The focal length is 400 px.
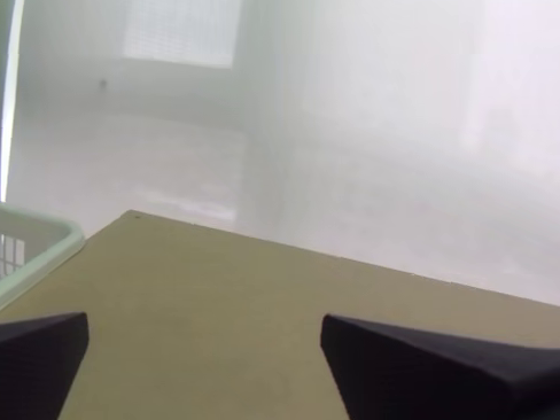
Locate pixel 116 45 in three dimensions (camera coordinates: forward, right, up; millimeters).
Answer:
(630, -284, 305)

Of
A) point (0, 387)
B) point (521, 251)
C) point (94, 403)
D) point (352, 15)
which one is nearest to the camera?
point (0, 387)

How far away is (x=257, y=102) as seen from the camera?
650mm

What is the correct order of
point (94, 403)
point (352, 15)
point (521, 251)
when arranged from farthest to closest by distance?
point (521, 251) → point (352, 15) → point (94, 403)

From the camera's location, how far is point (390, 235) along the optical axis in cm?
69.8

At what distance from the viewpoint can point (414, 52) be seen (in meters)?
0.61

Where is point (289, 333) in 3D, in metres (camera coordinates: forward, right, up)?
(0.319, 0.010, -0.102)

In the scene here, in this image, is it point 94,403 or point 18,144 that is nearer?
point 94,403

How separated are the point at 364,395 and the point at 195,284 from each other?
292mm

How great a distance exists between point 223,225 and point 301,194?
151mm

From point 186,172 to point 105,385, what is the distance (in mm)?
511

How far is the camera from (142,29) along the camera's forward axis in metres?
0.62

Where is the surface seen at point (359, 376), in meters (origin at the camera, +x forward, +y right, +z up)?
(0.088, 0.020, -0.039)

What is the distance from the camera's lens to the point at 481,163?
2.140ft

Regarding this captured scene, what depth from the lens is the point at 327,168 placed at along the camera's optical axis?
0.67 meters

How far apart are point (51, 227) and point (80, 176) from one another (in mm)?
342

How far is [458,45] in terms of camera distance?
604 millimetres

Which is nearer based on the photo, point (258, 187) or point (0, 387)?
point (0, 387)

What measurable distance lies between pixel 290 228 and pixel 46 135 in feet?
1.69

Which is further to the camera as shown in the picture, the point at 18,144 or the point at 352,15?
the point at 18,144

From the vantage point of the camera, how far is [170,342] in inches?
10.62

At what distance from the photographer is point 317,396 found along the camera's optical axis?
0.25m
